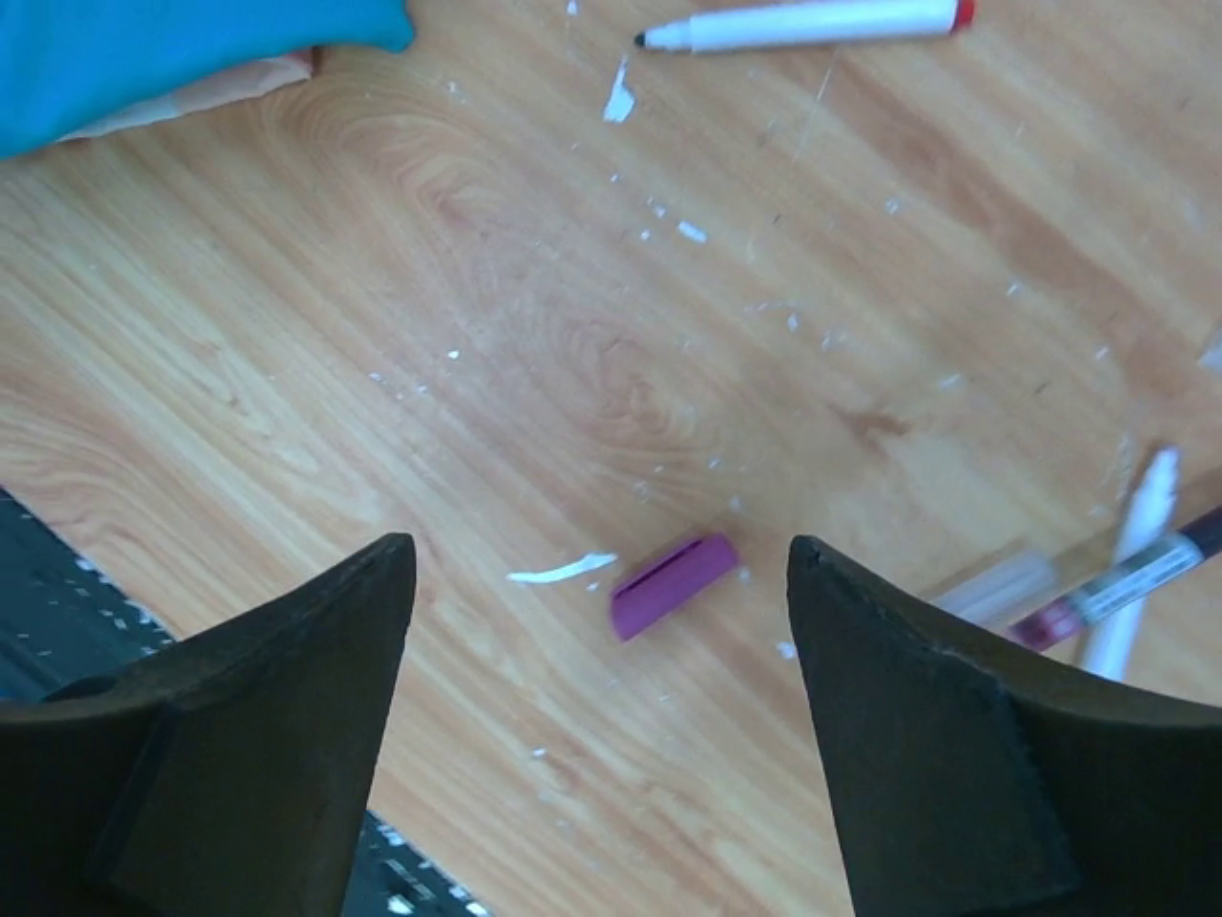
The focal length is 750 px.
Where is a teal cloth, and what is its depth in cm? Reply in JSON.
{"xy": [79, 58], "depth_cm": 19.4}
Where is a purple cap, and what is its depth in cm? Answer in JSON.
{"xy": [652, 593], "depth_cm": 21.6}
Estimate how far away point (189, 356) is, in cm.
23.6
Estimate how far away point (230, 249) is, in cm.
22.9
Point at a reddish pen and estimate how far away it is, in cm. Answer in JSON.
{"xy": [1186, 549], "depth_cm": 18.7}
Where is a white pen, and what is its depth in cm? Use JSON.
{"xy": [1110, 640], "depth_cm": 20.2}
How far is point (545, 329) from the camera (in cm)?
21.9
